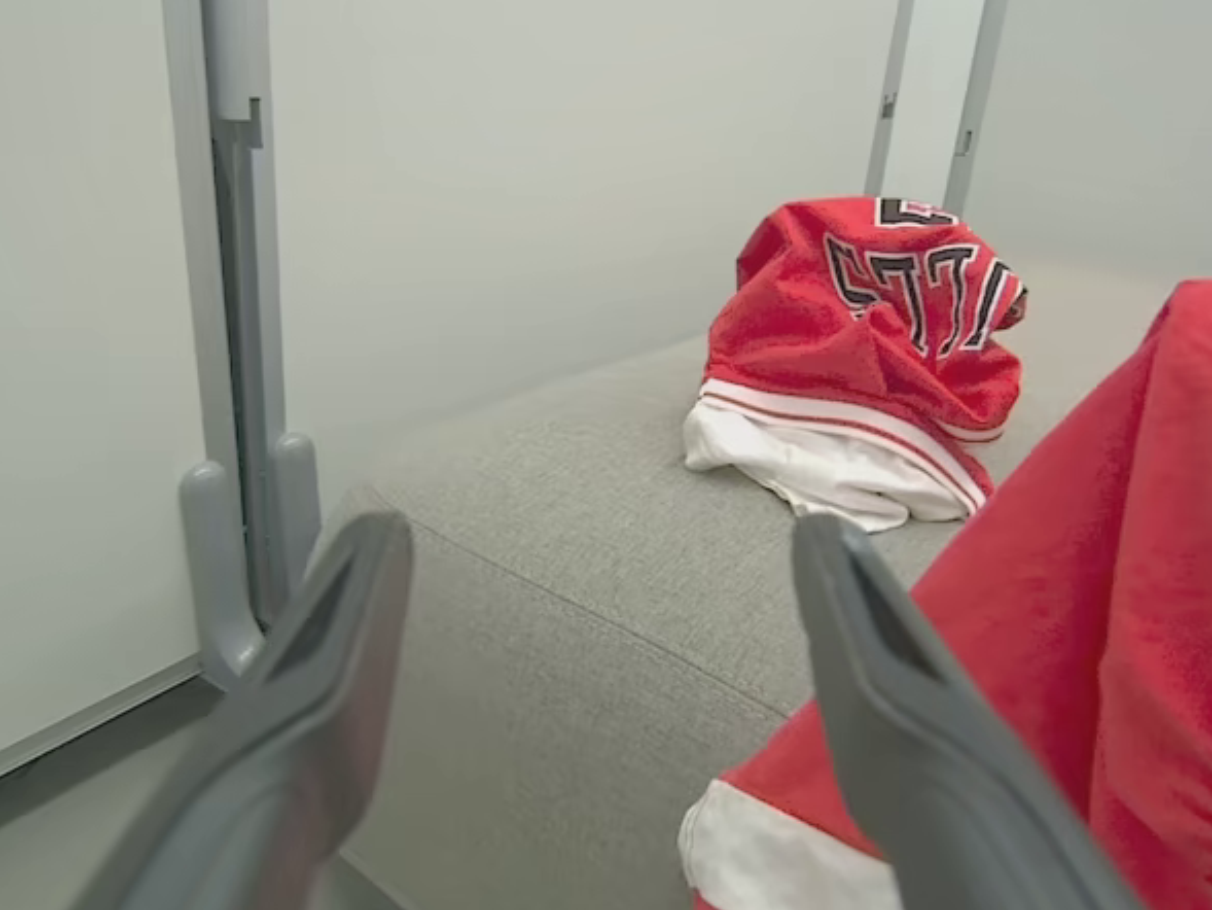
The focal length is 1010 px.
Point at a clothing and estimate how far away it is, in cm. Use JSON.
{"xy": [859, 386], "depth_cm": 48.7}
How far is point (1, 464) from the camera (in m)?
0.633
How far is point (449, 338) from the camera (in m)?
0.925
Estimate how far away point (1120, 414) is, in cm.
21.2
